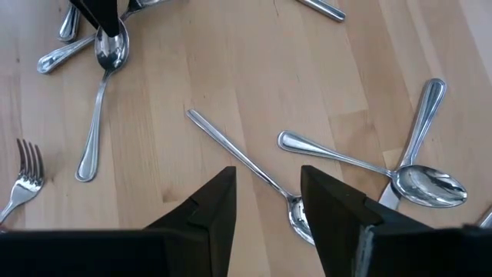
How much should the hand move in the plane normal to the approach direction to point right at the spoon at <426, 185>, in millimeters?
Move the gripper 160 millimeters to the right and 70 millimeters down.
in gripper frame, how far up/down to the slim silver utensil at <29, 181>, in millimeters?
It's 76 millimeters down in the gripper's frame.
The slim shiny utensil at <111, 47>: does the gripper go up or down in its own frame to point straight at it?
Move the gripper up.
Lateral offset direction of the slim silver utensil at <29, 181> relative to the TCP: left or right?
left
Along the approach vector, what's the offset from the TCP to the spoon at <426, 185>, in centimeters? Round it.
Close to 11 centimeters.
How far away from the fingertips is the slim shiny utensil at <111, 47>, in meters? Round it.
Estimated at 0.25 meters.
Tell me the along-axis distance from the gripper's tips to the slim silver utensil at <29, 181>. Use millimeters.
Something like 124 millimeters.
